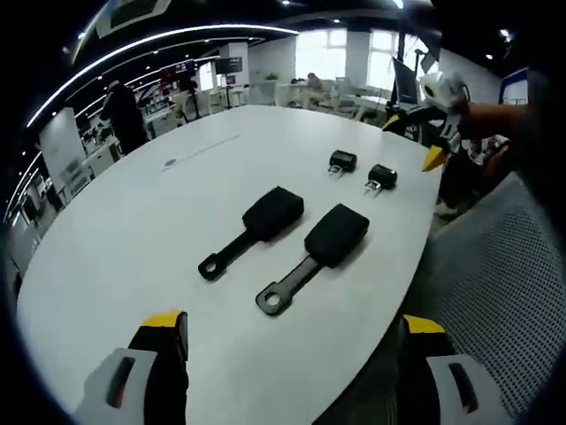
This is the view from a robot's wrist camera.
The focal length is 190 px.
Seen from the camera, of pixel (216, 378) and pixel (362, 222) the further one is pixel (362, 222).
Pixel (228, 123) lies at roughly 623 mm from the camera.
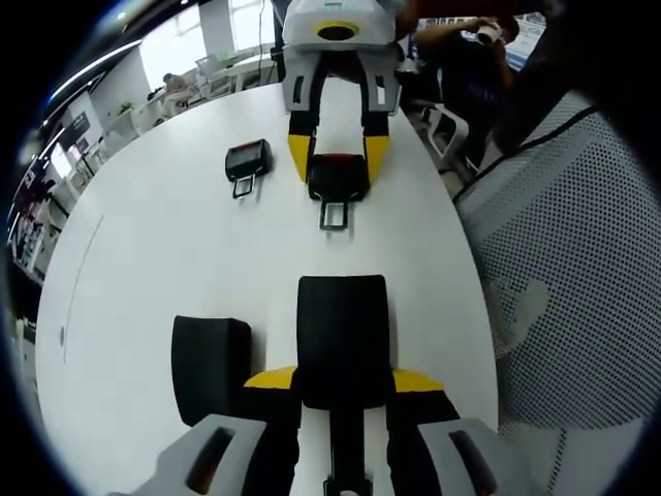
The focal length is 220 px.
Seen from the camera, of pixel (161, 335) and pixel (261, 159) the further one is pixel (261, 159).
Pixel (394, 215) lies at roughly 184 mm from the camera.
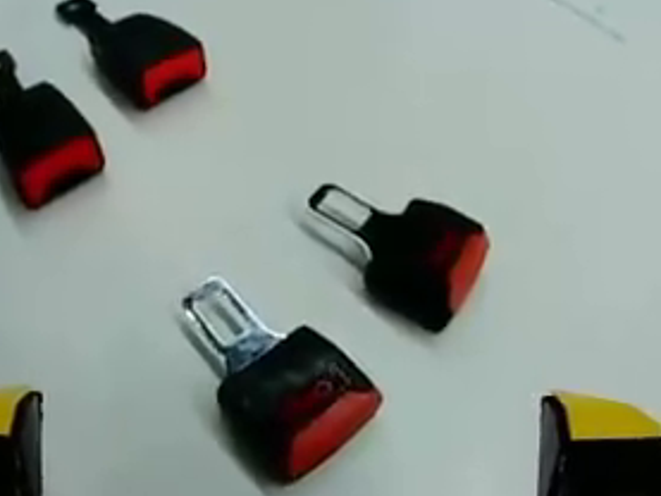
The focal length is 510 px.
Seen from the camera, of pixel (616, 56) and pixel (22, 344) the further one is pixel (616, 56).
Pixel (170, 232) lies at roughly 241 mm from the camera.
